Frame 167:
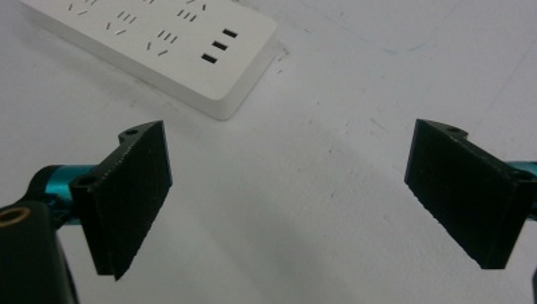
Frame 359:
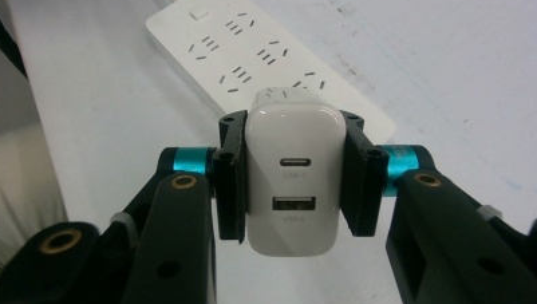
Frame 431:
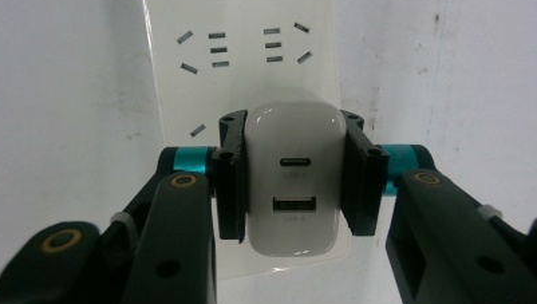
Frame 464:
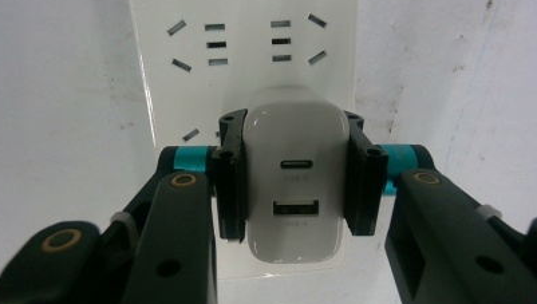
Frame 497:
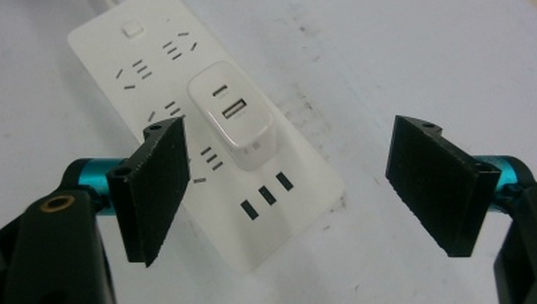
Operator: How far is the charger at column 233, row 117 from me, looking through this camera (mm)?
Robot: 192
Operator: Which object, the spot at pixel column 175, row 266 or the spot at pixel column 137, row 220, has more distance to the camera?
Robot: spot at pixel column 175, row 266
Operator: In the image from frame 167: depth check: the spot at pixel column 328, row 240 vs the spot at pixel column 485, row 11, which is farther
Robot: spot at pixel column 485, row 11
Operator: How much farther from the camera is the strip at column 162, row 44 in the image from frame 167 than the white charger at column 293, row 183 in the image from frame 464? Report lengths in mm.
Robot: 127
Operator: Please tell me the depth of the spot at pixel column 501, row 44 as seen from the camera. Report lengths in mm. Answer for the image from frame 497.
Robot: 258
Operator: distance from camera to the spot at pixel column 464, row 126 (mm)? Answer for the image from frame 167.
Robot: 223
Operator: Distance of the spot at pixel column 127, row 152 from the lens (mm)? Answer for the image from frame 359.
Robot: 236
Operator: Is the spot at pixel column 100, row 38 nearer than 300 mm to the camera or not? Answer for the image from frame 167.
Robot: Yes.
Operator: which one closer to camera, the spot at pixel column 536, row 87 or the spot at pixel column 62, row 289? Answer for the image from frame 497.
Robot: spot at pixel column 62, row 289
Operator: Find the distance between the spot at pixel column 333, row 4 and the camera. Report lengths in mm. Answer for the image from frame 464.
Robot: 111
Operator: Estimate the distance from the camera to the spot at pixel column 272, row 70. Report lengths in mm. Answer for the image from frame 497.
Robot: 241
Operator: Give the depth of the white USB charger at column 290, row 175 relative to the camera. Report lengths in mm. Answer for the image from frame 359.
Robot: 98
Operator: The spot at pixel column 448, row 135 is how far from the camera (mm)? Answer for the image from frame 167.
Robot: 88
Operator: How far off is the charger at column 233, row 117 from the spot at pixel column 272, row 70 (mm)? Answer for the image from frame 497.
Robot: 72
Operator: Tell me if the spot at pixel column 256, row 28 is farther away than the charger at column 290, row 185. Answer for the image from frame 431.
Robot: Yes.
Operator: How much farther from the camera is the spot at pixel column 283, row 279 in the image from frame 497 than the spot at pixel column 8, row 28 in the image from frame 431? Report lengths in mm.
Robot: 48
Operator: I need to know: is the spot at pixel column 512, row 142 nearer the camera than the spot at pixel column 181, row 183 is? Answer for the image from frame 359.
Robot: No.
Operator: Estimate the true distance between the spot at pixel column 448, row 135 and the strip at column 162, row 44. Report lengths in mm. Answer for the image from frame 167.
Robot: 203
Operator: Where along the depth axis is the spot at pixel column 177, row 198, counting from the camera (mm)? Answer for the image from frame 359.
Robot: 69
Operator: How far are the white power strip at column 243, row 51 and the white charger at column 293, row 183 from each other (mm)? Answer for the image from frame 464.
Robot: 56
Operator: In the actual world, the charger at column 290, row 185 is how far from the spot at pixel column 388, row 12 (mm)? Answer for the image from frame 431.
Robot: 136
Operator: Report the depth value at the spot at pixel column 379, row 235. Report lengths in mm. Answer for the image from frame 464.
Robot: 180
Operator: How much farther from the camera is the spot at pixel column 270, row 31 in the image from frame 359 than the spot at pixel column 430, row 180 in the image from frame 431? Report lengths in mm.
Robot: 168
